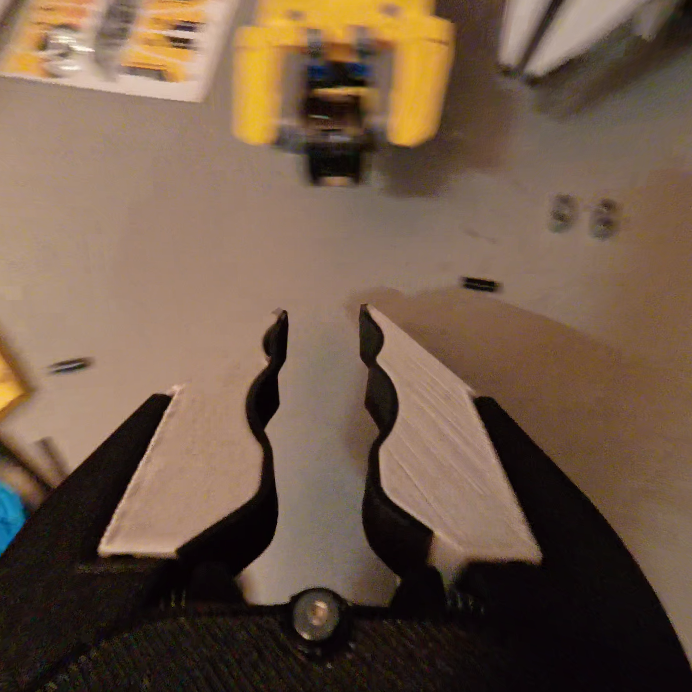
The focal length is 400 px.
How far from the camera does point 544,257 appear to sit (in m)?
0.20

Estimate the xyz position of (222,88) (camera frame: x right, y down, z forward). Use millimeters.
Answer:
(-71, -144, 228)

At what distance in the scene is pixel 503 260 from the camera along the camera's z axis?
0.647ft

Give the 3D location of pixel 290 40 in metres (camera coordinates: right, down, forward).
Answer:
(-0.020, -0.105, 0.142)

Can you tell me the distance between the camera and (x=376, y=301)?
0.19m

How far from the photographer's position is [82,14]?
0.803 feet

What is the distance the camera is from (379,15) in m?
0.14

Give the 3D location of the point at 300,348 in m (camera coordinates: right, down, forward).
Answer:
(-0.022, 0.002, 0.190)

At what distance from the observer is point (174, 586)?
58 mm

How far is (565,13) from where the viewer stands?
14.3 cm

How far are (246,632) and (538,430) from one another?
0.16m

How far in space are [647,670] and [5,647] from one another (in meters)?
0.08

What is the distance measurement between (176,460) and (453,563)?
2.09 inches

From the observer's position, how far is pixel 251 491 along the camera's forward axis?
0.07 m

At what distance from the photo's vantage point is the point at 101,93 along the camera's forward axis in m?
0.23

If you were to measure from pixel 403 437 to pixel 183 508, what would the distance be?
0.04 m

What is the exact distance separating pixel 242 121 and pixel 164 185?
100 mm
